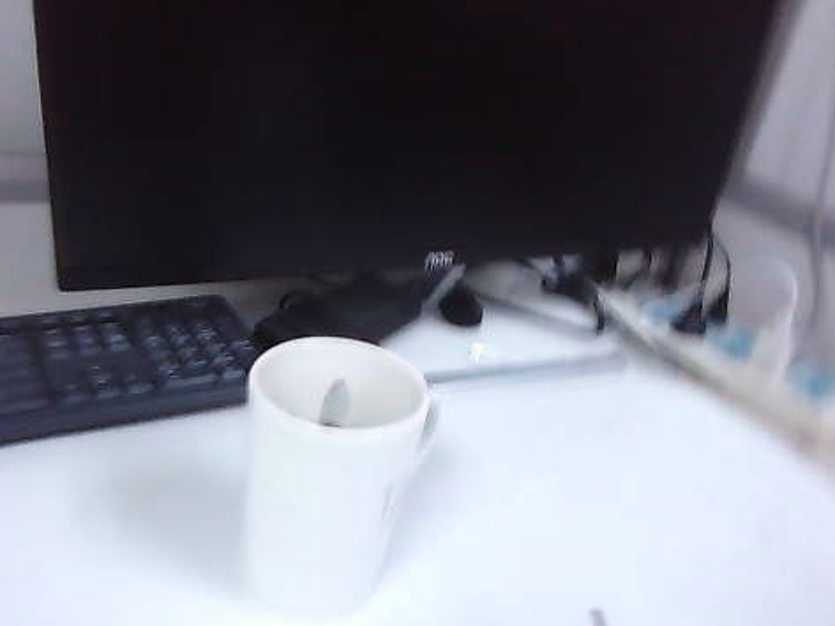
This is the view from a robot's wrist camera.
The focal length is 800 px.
(1) If the wrist rolled 180 degrees so the camera is upside down, would the mouse show up to the right or left of the cup?
Solution: left
(2) If a strip of tape covers one side edge of the picture far enough to hide the cup but not the mouse, which edge is it on: right or left?
Solution: left
(3) Which of the cup or the mouse has the larger y coordinate if y increases upward in the image?
Solution: the mouse
(4) Someone ordered these by distance from the lens, farthest first: the mouse, then the cup. Is that correct or wrong?
Solution: correct
